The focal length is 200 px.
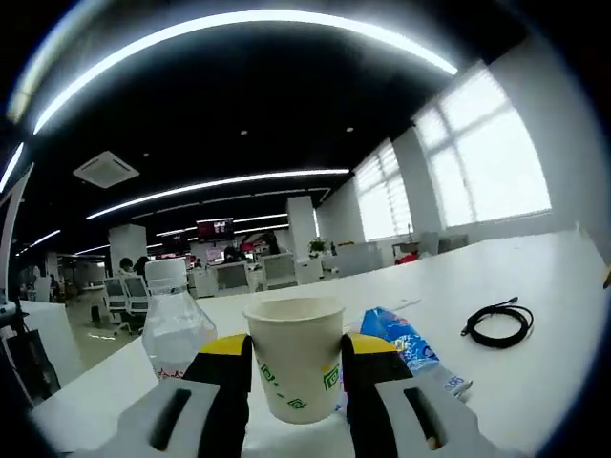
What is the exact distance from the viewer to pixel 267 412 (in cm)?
16.3

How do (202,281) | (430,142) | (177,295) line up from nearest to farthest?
(177,295), (430,142), (202,281)

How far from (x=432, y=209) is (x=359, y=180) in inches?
101.28

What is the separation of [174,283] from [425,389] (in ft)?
0.484

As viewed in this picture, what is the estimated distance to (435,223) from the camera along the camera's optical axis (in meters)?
2.504

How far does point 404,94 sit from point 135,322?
17.067 ft

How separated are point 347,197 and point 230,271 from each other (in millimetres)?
4285

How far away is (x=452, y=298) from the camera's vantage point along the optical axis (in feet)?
1.253

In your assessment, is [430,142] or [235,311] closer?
[235,311]

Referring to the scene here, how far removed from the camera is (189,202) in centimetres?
491.7

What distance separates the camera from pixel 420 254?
7.242 ft

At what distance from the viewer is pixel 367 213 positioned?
4692 millimetres

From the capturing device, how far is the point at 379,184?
3.959m

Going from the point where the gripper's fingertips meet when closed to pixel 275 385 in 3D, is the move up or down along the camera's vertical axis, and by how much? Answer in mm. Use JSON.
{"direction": "down", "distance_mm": 32}

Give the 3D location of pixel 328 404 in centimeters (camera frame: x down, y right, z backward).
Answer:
(10.2, 1.8, -9.7)

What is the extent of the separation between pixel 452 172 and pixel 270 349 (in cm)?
295.4

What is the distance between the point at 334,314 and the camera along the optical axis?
9.9cm

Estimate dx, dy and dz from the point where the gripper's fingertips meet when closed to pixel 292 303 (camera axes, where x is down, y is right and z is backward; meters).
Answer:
(-0.007, -0.003, -0.016)

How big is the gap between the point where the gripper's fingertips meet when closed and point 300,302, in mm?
18

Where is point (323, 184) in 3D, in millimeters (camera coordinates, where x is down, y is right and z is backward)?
(-1707, 661, -5775)

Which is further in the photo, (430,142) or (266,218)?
(266,218)

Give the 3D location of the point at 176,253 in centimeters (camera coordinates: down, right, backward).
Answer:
(19.4, -225.7, -317.8)

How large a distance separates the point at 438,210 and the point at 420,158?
0.865 meters

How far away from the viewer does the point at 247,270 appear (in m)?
2.349

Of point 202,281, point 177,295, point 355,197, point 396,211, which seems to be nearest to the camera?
point 177,295

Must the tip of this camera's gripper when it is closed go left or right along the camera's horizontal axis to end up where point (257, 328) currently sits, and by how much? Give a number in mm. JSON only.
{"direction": "left", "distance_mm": 20}
